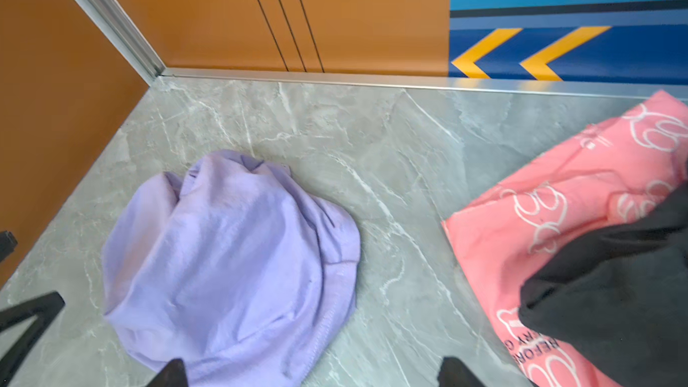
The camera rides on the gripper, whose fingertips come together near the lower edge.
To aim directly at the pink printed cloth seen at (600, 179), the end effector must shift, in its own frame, down.
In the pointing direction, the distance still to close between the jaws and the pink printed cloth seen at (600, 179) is 0.200 meters.
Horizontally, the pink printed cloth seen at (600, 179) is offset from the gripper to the right.
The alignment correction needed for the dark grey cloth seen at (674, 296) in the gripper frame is 0.207 meters right and 0.053 meters down.
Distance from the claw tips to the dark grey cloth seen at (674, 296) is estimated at 0.228 meters.
